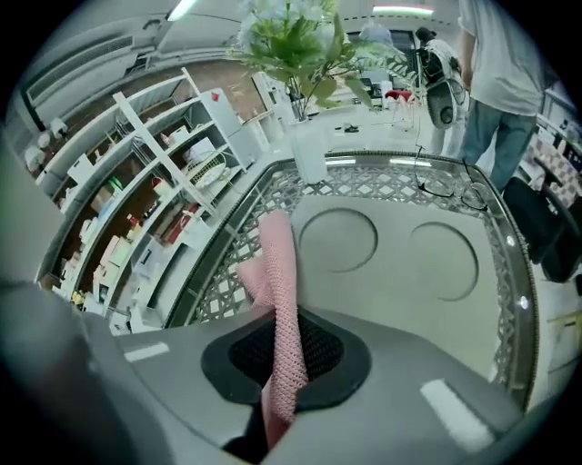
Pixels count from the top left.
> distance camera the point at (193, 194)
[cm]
About 156 centimetres.
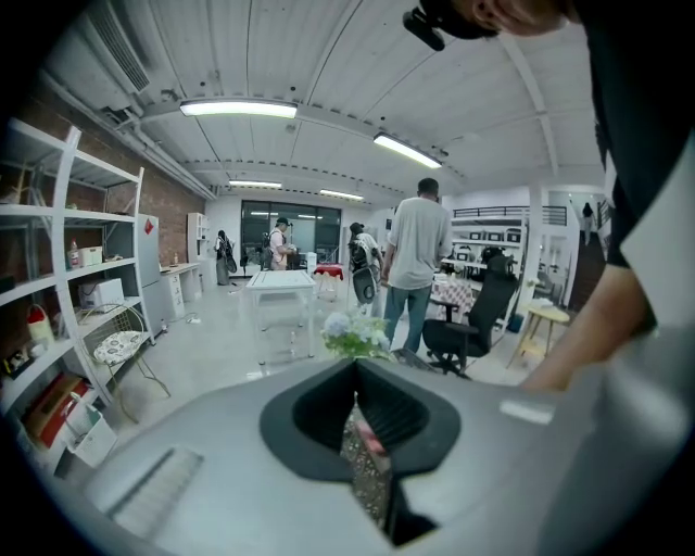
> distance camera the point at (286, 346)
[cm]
About 172 centimetres.
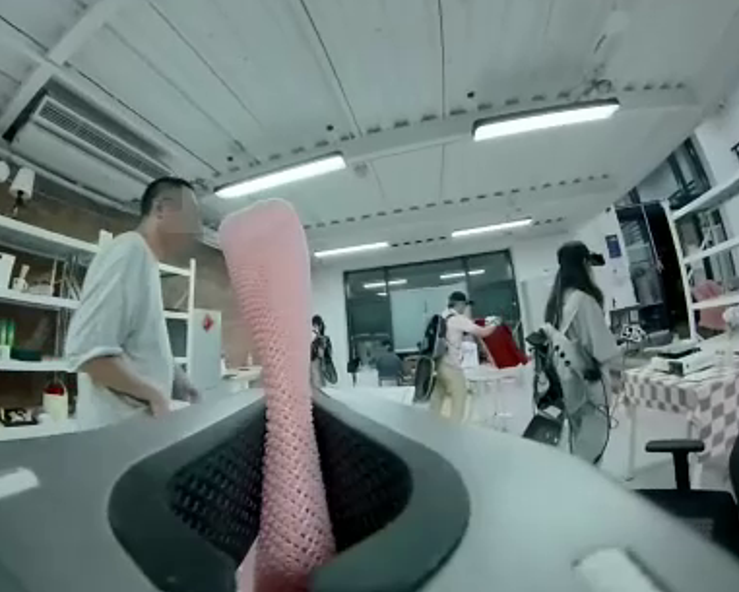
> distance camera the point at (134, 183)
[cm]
About 189 centimetres.
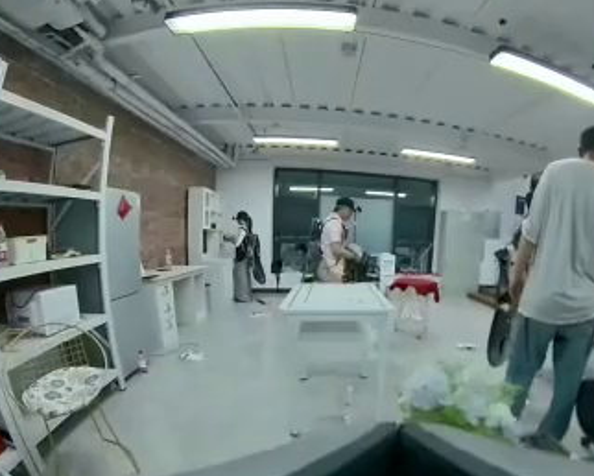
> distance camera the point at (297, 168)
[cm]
About 551 centimetres.
